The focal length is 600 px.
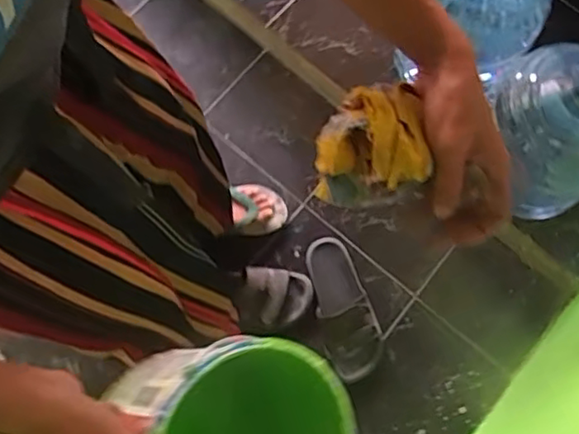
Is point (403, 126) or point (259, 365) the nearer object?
point (403, 126)

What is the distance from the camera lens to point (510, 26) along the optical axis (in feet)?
2.765

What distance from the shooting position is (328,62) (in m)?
1.192

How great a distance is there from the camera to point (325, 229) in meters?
1.214

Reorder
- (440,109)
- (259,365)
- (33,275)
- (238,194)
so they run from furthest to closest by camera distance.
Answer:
(238,194) > (259,365) > (33,275) > (440,109)

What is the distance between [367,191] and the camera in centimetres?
42.0

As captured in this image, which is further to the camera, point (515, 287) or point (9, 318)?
point (515, 287)

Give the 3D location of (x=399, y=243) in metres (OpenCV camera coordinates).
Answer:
(0.220, 0.053, 1.187)

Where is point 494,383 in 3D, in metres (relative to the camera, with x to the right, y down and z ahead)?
(0.381, 0.306, 1.111)

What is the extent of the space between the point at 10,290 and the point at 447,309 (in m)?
0.804

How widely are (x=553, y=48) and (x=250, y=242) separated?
673 mm

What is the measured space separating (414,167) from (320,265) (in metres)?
0.791

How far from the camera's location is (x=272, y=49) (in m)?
1.265

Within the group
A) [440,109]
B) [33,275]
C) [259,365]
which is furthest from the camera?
[259,365]

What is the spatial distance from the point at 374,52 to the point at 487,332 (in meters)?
0.590

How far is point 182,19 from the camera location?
127.4 centimetres

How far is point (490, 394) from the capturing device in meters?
1.109

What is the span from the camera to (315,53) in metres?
1.194

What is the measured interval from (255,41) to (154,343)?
0.700 m

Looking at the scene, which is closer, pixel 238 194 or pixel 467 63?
pixel 467 63

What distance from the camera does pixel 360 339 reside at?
44.92 inches

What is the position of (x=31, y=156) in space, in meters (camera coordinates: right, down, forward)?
(-0.188, -0.047, 0.472)

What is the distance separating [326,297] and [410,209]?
239 millimetres
